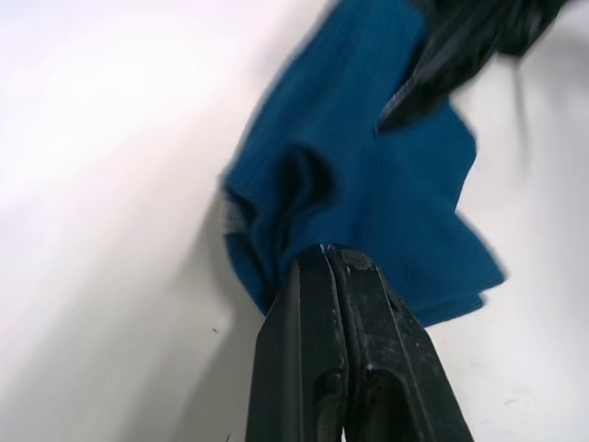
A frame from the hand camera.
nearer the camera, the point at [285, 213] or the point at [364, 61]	The point at [285, 213].
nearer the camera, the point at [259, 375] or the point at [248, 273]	The point at [259, 375].
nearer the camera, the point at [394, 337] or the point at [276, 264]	The point at [394, 337].
